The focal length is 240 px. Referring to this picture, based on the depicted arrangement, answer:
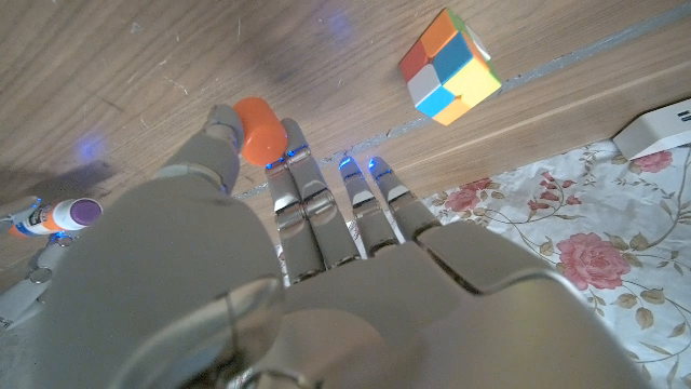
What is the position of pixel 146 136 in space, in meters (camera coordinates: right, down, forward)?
(-0.187, -0.056, 0.233)

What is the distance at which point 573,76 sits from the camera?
0.26 m

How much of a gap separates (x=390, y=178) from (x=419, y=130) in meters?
0.18

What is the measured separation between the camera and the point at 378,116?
0.874 ft

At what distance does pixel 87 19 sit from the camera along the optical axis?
0.478ft

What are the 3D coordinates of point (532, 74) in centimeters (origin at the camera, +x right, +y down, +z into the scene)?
(20.0, -12.0, 25.1)

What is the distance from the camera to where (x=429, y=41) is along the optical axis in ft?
0.61

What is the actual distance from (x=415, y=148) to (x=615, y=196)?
1.138ft

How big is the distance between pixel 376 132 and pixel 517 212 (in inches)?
12.40

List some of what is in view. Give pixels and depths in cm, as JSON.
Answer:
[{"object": "orange cap", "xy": [260, 131], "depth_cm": 12.3}]

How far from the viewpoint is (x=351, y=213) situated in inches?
20.03

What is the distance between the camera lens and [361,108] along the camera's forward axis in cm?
25.1

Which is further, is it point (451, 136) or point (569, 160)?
point (569, 160)

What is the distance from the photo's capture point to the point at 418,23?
182 mm

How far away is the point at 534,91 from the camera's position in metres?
0.27

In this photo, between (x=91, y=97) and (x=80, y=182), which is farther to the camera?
(x=80, y=182)

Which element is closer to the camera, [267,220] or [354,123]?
[354,123]

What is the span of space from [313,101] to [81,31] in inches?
6.20
